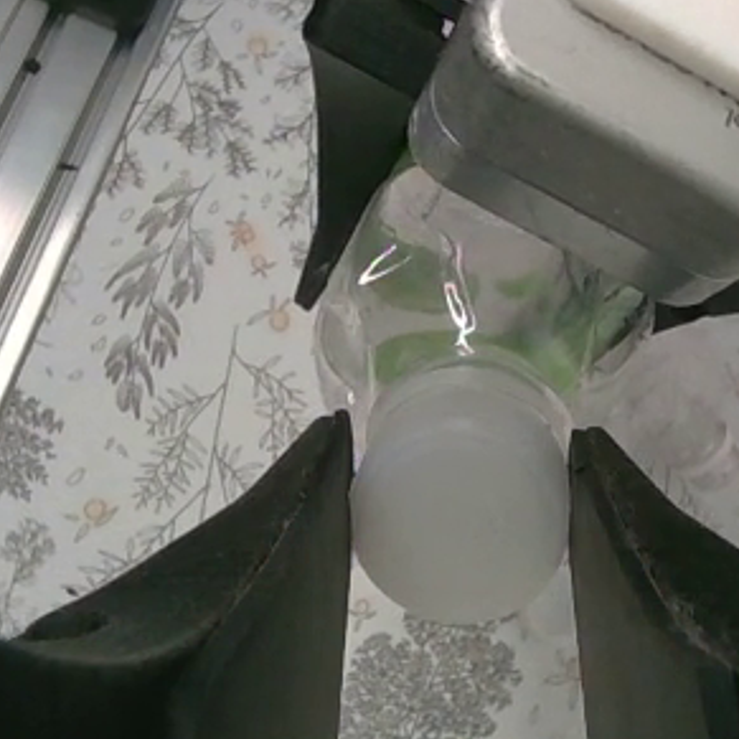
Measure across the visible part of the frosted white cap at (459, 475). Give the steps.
Real size ≈ 3.7 cm
Endpoints: (459, 364), (459, 623)
Size in the image = 623 - 364 = 259 px
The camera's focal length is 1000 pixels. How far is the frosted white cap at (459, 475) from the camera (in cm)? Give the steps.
Distance = focal length × real size / size in the image = 1000 × 3.7 / 259 = 14.3 cm
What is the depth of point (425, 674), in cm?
40.6
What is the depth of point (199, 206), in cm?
43.4
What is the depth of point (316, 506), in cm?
11.1
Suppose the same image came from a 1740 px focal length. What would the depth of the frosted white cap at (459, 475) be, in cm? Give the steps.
Distance = focal length × real size / size in the image = 1740 × 3.7 / 259 = 24.9 cm
